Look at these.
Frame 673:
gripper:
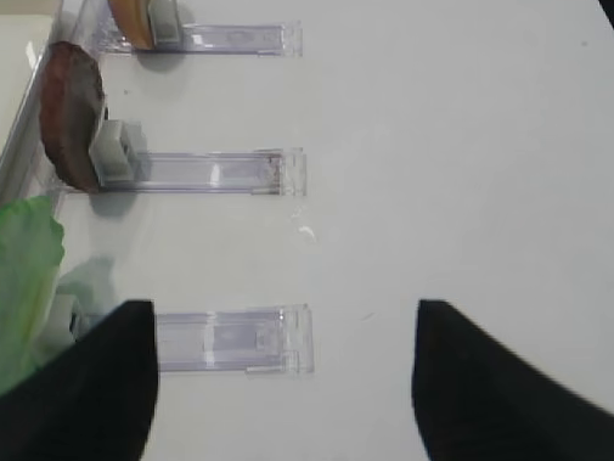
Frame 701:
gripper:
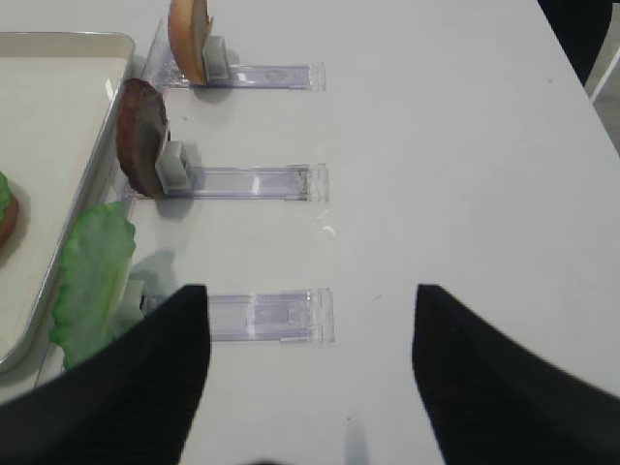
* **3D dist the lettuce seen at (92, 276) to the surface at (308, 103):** 0.284 m.
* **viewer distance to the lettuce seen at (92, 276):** 0.270 m.
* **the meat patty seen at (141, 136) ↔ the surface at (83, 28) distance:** 0.300 m.
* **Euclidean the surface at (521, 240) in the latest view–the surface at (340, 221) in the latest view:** 0.146 m.
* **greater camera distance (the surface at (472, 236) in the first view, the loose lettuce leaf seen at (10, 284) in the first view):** The surface at (472, 236) in the first view.
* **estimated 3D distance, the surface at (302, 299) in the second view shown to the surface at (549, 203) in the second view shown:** 0.228 m.
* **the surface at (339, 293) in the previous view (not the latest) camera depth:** 0.362 m.
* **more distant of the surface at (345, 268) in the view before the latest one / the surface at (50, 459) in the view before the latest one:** The surface at (345, 268) in the view before the latest one.
